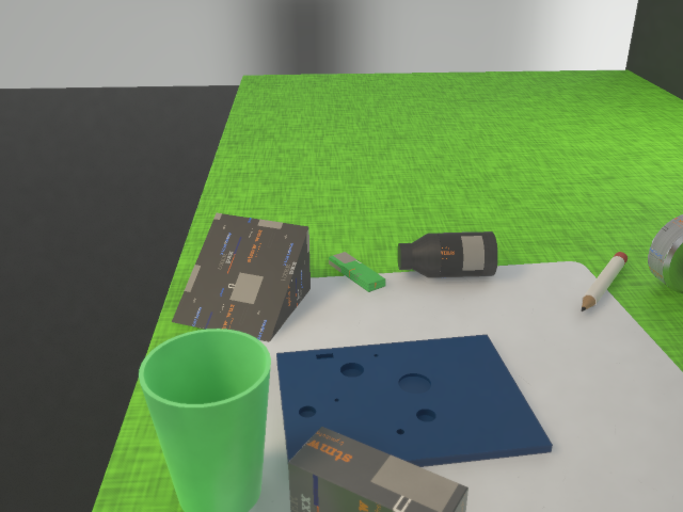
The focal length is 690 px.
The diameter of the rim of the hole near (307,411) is 1.4 centimeters.
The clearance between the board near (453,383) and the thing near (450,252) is 11.0 centimeters.
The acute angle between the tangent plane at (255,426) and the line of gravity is 7°.
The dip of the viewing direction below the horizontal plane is 28°.
